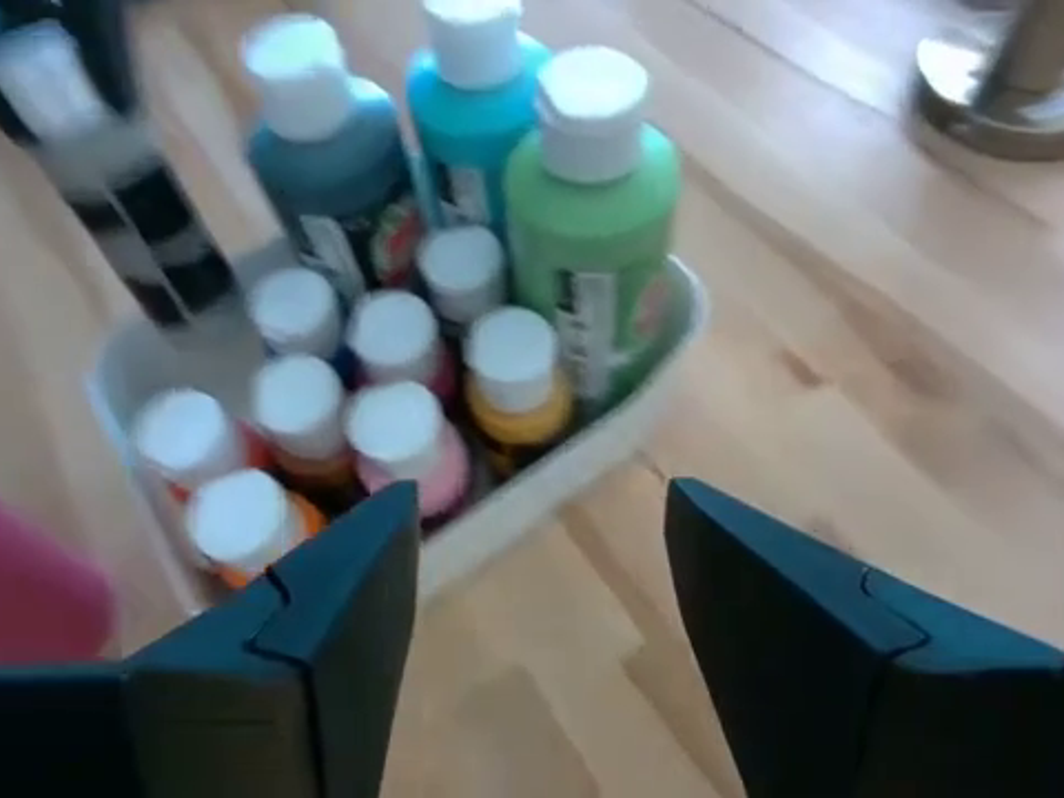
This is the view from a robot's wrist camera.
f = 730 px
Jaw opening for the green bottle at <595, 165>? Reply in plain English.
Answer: Close to 4.5 cm.
